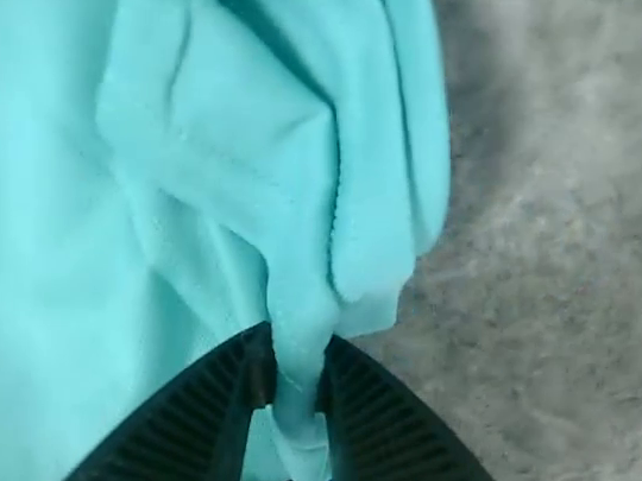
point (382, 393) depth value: 4 in.
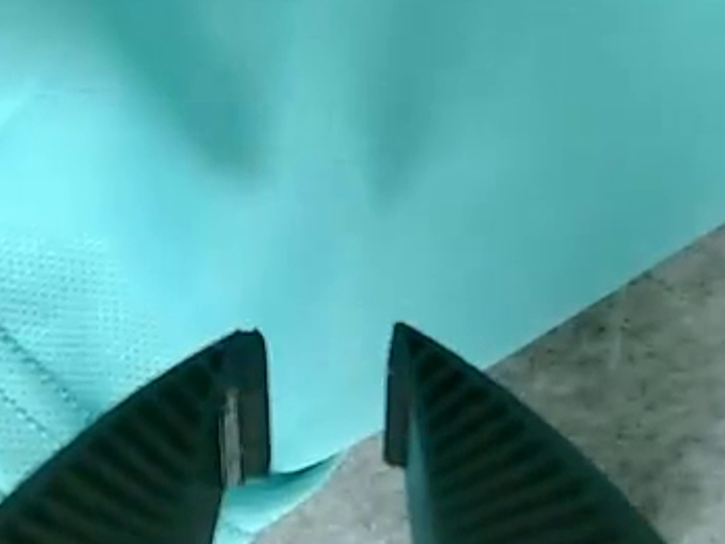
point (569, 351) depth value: 7 in.
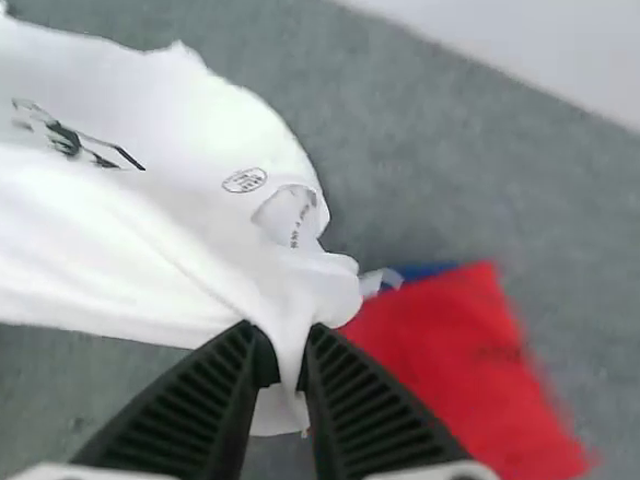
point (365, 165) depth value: 16 in.
